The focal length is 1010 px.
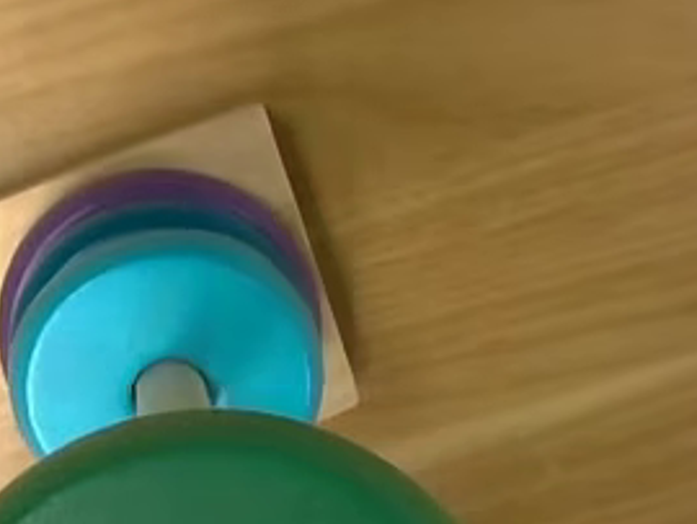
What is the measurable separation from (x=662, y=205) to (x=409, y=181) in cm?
7.2

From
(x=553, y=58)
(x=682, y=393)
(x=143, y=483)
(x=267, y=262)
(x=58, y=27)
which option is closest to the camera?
(x=143, y=483)

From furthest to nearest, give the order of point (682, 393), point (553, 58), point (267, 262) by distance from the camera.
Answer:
1. point (682, 393)
2. point (553, 58)
3. point (267, 262)

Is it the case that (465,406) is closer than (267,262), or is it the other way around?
(267,262)

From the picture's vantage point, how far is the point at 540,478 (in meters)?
0.308

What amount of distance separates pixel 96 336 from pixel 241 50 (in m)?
0.098

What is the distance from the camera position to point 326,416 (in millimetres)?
270

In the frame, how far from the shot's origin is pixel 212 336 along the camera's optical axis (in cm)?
20.1

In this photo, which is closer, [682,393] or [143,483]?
[143,483]

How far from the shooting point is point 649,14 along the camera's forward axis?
0.929ft

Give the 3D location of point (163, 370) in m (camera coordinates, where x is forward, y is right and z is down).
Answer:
(0.196, -0.036, 0.021)

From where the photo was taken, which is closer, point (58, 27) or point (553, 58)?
point (58, 27)

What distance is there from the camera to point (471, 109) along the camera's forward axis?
0.279 m

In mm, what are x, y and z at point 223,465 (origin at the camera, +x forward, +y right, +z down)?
(86, -11, 18)

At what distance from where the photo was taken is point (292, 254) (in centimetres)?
23.7

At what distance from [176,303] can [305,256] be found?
0.058 m

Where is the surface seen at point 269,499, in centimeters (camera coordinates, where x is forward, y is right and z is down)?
(8.6, -0.7, 2.1)

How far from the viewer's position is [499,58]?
277 millimetres

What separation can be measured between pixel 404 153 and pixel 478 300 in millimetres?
47

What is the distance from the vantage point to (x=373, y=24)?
269 millimetres

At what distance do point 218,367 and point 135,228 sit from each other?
35 mm

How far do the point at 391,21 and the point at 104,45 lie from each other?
0.239 ft

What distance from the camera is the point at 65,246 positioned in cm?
21.3
